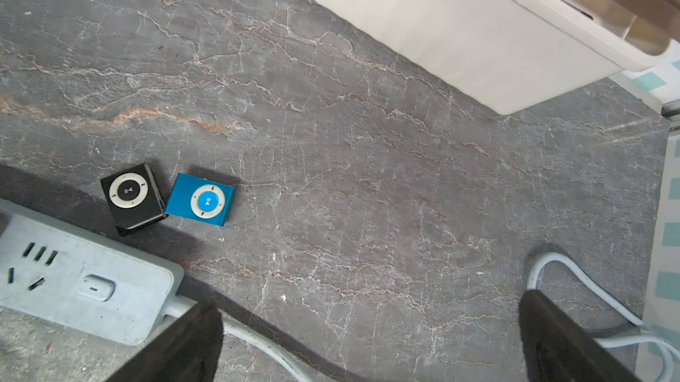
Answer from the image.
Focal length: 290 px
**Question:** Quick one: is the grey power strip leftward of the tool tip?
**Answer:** yep

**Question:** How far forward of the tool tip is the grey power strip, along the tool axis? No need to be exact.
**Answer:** 63 mm

